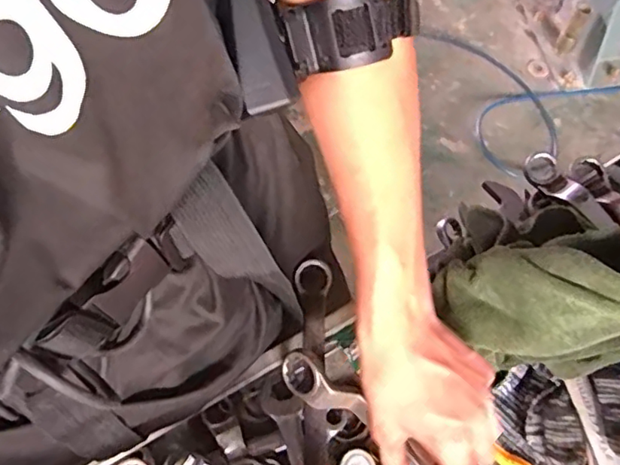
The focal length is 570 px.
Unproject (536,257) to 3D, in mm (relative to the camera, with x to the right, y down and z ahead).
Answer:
(151, 17, 374)

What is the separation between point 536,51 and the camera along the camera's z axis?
1.575 meters

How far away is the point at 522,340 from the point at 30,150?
32.4 centimetres

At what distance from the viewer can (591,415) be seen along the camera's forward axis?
0.419m

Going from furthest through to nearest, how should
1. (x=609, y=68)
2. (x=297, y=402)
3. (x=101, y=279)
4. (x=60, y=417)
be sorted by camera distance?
(x=609, y=68) > (x=297, y=402) > (x=60, y=417) > (x=101, y=279)

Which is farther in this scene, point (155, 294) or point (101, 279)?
point (155, 294)

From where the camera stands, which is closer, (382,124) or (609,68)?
(382,124)

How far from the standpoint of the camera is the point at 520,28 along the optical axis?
1608 mm

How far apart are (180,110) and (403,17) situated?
130 millimetres

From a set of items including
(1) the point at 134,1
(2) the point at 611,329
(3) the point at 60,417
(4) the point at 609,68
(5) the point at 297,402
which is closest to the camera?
(1) the point at 134,1

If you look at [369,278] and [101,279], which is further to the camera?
[369,278]

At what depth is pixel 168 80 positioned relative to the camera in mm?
221

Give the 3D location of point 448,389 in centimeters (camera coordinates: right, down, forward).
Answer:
(8.5, 9.6, 34.7)

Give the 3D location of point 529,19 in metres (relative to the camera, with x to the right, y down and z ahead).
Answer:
(0.626, -0.607, 1.607)

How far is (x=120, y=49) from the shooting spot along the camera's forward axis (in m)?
0.205

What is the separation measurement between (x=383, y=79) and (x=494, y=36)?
147.8 cm

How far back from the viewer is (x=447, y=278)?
0.419 metres

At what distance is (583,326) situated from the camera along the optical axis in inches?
14.97

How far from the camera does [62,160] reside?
0.713ft

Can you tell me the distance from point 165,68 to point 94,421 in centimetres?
21.0

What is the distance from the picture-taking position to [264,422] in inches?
18.86

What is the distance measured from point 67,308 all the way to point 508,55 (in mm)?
1556

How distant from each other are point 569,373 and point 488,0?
149.5cm
